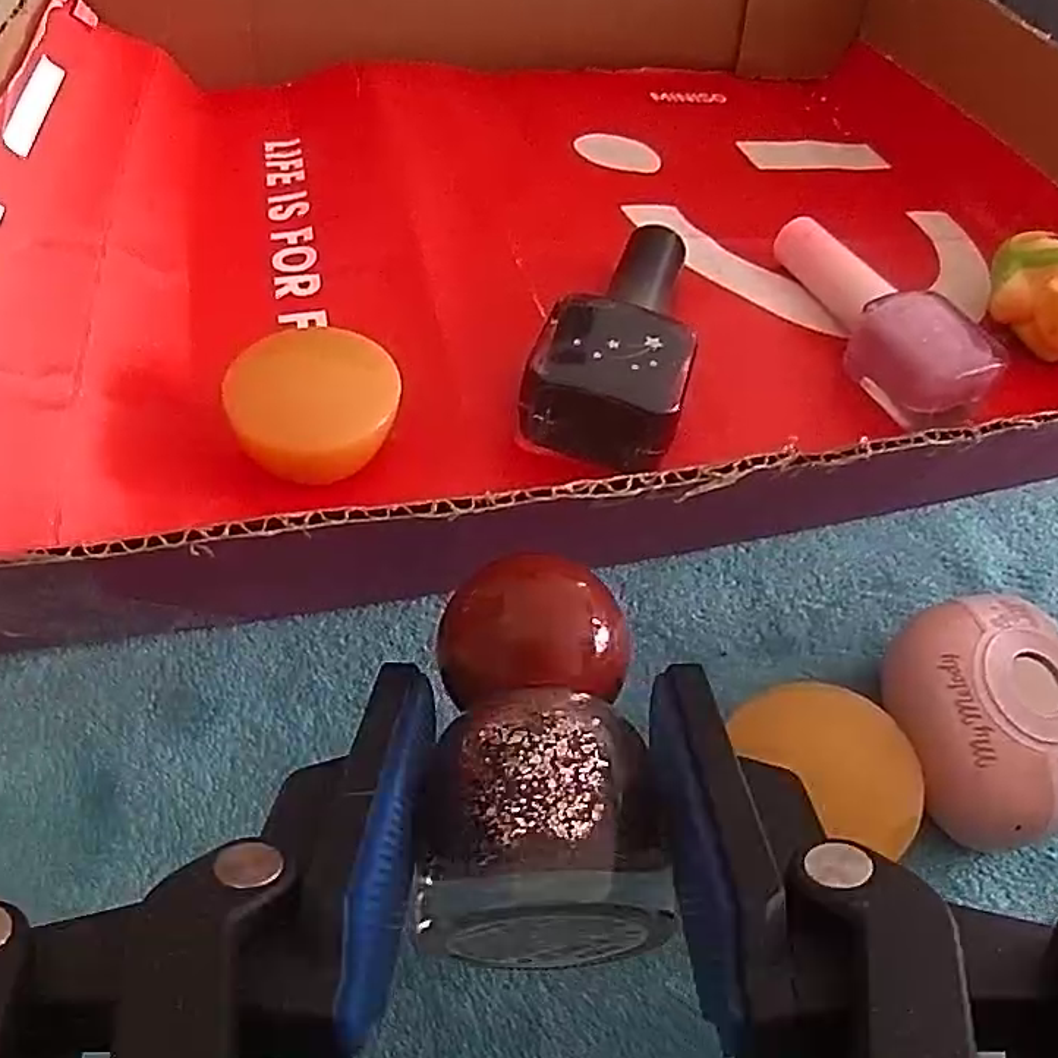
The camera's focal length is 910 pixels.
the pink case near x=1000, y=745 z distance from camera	134 mm.
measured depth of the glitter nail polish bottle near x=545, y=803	94 mm.
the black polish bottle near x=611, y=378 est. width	33 mm.
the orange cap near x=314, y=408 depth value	178 mm.
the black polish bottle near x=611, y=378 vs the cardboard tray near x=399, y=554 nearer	The cardboard tray.
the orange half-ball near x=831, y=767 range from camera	136 mm.
